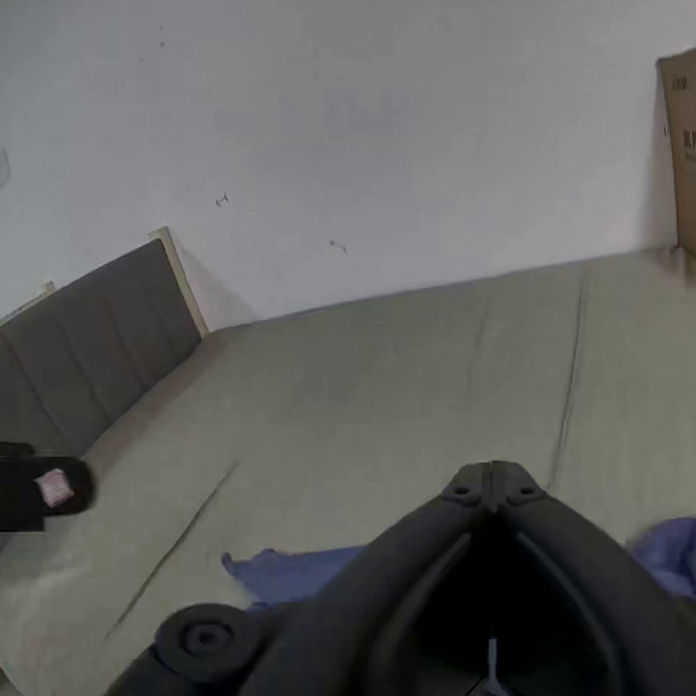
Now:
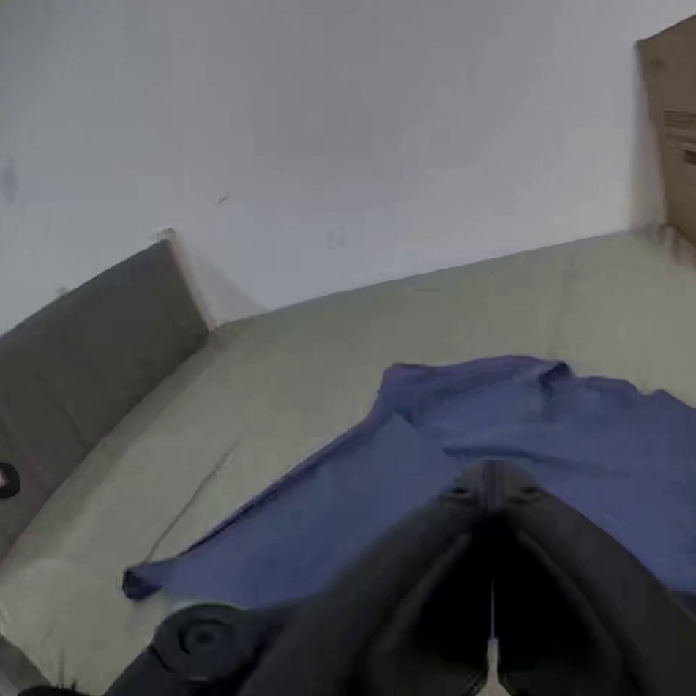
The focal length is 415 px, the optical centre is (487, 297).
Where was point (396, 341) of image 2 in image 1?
[403, 358]
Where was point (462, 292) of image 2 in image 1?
[470, 308]
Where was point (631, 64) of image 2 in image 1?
[652, 82]
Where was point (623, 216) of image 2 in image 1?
[634, 235]
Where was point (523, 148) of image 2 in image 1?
[537, 163]
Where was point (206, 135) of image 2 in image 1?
[208, 132]
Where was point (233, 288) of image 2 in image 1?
[229, 294]
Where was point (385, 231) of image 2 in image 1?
[390, 241]
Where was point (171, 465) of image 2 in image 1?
[163, 481]
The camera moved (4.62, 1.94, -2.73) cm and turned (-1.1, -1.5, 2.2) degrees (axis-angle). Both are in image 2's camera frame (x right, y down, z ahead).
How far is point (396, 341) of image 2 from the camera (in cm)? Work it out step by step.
In image 1: (403, 358)
Lens distortion: small
Without the rotation = (403, 358) rotated by (1.1, 1.5, -2.2) degrees = (417, 353)
Parallax in x = 417 − 396 = 21 px
Pixels from centre = 417 − 487 = -70 px
Depth = (focal length × move right − pixels from centre × move ahead) / parallax = (415 × 4.62 − (-70) × (-2.73)) / 21 = (1917.3 − 191.1) / 21 = 1726.2 / 21 = 82.2 cm
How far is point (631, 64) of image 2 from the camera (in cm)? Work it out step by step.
In image 1: (652, 82)
Lens distortion: too large to triangulate
Estimated depth ≈ 91.9 cm
